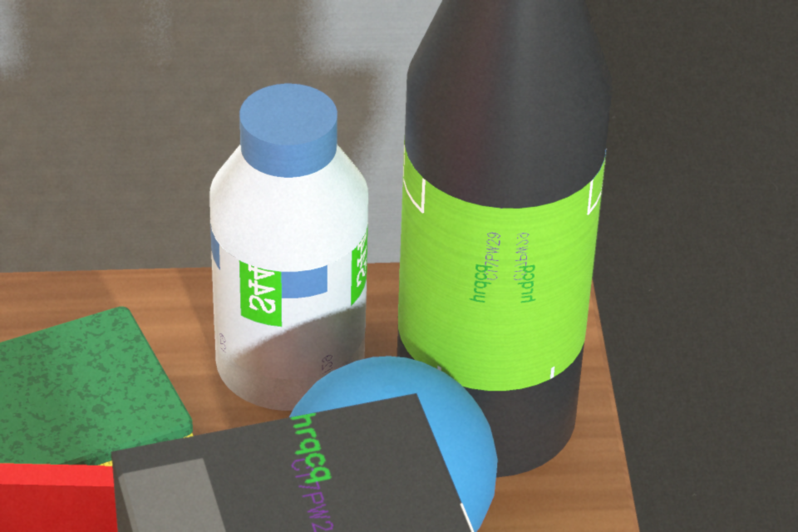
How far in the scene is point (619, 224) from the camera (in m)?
2.238

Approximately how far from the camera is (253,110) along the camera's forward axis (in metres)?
0.725

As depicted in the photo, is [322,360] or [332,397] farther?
[322,360]

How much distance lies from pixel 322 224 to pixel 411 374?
0.198 ft

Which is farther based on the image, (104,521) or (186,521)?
(104,521)

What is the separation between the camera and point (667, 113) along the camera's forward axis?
2.364 metres

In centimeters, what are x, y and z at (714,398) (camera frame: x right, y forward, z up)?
(27.7, 207.1, -11.7)

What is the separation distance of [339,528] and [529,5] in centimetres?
30.9

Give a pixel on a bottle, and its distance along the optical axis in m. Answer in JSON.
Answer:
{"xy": [288, 249], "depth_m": 0.729}

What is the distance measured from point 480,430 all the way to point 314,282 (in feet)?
0.254

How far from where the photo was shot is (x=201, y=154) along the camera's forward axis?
1205 mm

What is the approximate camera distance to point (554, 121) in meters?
0.664

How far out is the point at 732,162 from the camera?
2310 mm

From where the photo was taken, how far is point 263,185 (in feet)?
2.378

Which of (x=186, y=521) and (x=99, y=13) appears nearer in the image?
(x=186, y=521)

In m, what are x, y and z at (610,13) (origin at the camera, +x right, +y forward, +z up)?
(0.223, 2.485, 0.266)

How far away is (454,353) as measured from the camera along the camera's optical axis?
0.724 metres

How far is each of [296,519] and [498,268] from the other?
33.6 centimetres
